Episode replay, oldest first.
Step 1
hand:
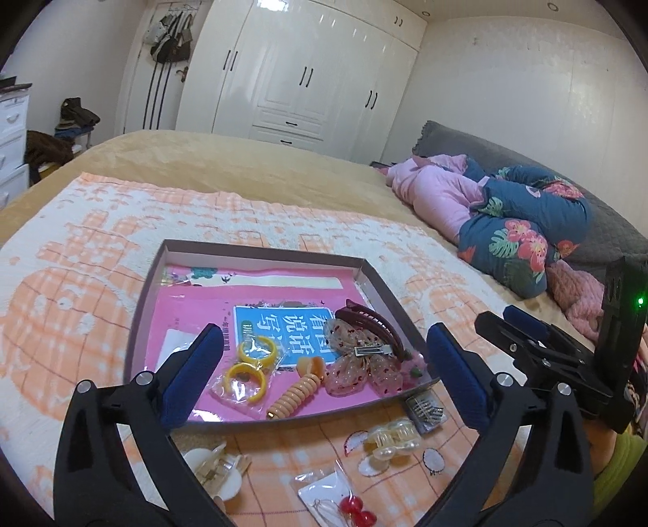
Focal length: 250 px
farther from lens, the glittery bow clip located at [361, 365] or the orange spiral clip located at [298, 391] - The glittery bow clip.
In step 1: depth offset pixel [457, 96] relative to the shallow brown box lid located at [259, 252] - 55.6 inches.
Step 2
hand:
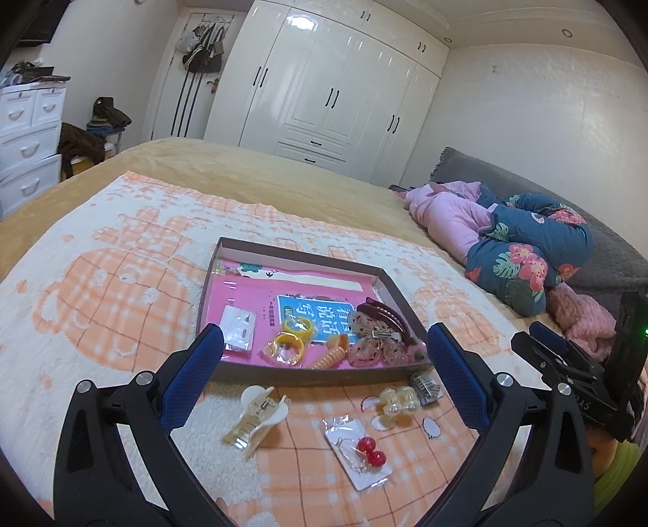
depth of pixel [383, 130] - 101.3 inches.
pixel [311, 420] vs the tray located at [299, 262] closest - Pixel [311, 420].
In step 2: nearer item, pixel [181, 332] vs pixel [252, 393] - Pixel [252, 393].
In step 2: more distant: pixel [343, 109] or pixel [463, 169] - Pixel [343, 109].
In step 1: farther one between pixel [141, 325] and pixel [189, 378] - Pixel [141, 325].
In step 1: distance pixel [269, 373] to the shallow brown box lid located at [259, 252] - 6.7 inches.
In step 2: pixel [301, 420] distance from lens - 7.9 inches.
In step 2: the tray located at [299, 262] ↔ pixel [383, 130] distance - 107.0 inches.
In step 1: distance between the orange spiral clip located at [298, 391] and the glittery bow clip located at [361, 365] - 2.9 inches.
